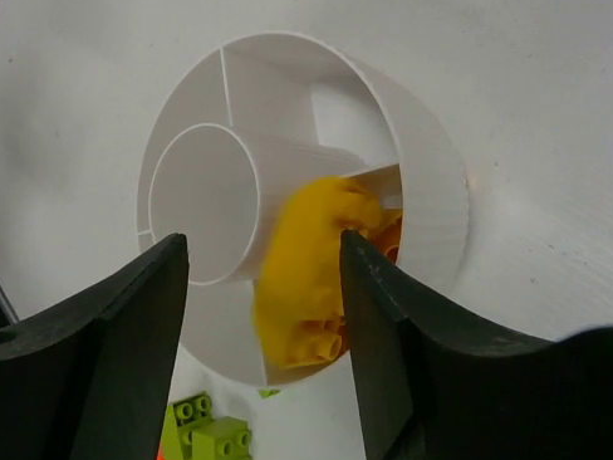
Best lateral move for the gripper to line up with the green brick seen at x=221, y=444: left.
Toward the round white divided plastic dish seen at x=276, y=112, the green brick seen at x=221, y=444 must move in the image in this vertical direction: up.
